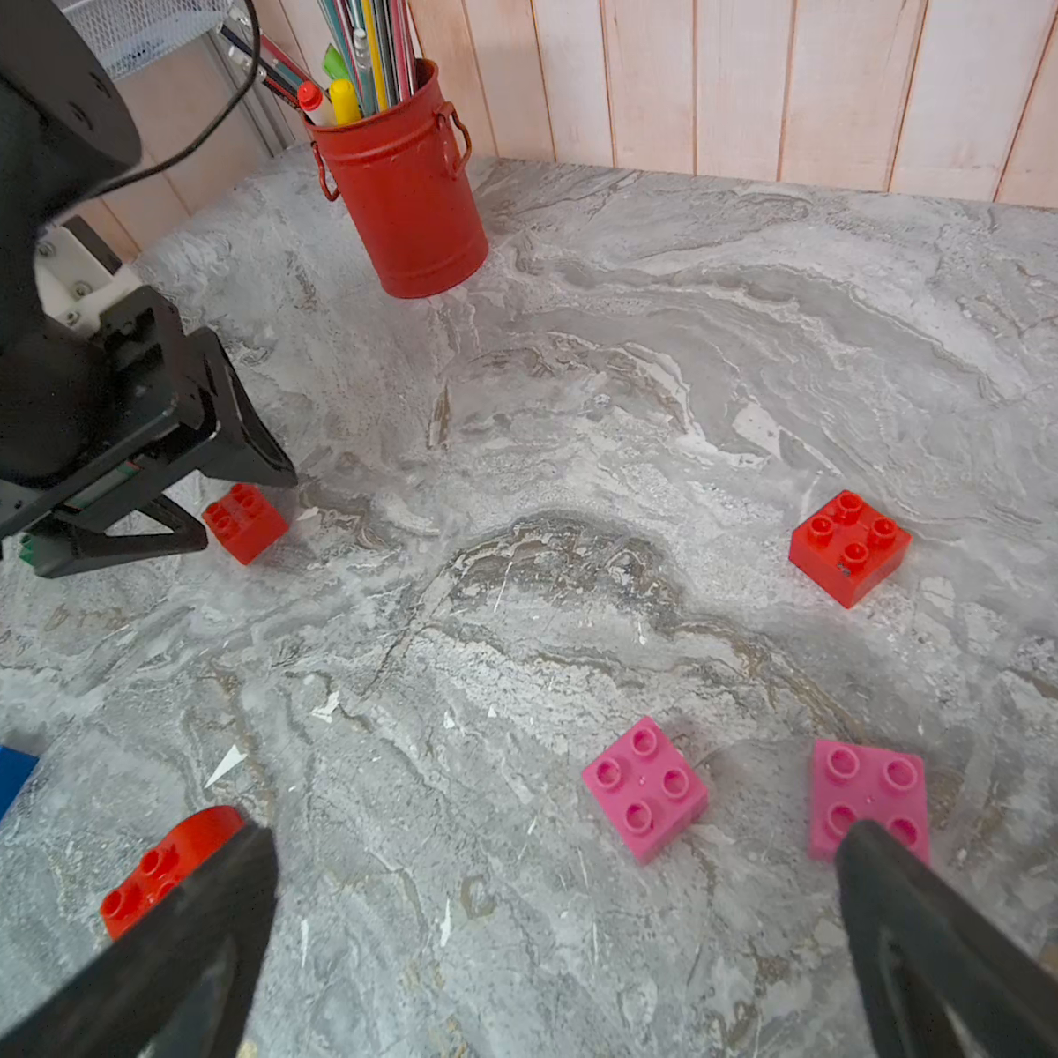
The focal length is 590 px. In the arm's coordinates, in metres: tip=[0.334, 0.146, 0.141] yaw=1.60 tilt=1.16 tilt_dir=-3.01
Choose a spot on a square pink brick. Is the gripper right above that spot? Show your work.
Square pink brick: at (644, 784)
Spot straight below the gripper: (653, 954)
Error right in the picture ≈ 0.002 m
Error up in the picture ≈ 0.044 m
Picture right, in the arm's axes = (cos(yaw), sin(yaw)) = (cos(1.60), sin(1.60)) = (-0.029, 1.000)
Picture up, in the arm's axes = (-sin(yaw), cos(yaw)) = (-1.000, -0.029)
Move = error right * picture right + error up * picture up = 0.002 * (-0.029, 1.000) + 0.044 * (-1.000, -0.029) = (-0.044, 0.001) m
New position = tip + move = (0.334, 0.146) + (-0.044, 0.001) = (0.290, 0.147) m
Length of the move = sqrt((-0.044)^2 + 0.001^2) = 0.044 m
Lined up (within 0.02 m)? 0.044 >= 0.02, so no
